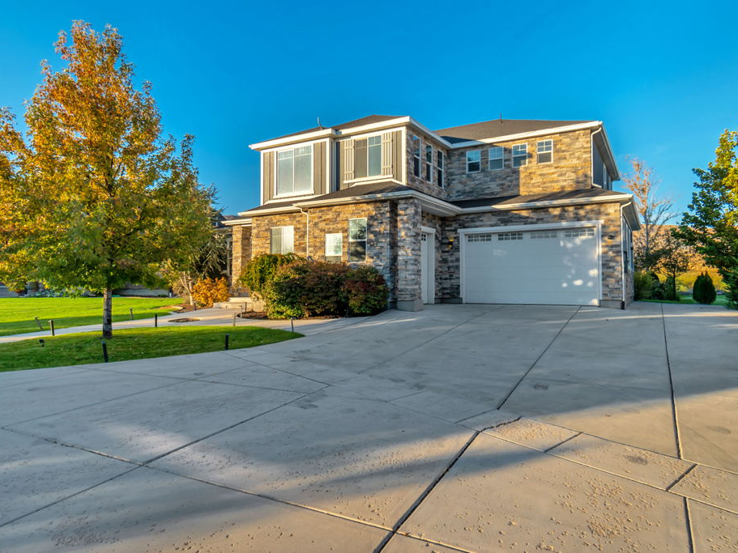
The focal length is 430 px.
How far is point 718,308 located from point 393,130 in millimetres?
12901

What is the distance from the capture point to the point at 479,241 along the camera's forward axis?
1611 cm

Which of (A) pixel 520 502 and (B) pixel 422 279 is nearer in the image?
(A) pixel 520 502

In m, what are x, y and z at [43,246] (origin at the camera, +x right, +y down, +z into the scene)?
(-6.52, -0.60, 8.70)

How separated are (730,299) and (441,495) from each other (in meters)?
17.2

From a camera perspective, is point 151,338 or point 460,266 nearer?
point 151,338

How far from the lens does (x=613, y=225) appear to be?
45.1ft

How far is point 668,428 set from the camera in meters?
3.93

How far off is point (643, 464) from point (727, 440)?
3.69 ft

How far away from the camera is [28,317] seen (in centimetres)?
1816

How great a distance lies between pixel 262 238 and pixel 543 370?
1385 cm

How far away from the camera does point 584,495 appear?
277 cm

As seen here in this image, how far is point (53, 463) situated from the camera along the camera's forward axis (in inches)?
130

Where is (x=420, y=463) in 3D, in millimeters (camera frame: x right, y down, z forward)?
(396, 1425, 3231)

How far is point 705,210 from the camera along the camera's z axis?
17.3m

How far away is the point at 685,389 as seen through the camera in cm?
510

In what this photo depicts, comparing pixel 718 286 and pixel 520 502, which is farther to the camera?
pixel 718 286

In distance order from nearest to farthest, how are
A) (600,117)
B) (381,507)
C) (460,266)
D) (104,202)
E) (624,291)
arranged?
(381,507)
(104,202)
(624,291)
(460,266)
(600,117)

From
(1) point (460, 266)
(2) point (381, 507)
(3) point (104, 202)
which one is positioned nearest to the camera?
(2) point (381, 507)

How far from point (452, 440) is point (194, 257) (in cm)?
919

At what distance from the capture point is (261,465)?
3.20 m

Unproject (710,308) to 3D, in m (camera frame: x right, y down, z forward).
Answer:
(11.58, 1.10, 14.11)

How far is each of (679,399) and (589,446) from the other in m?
2.06
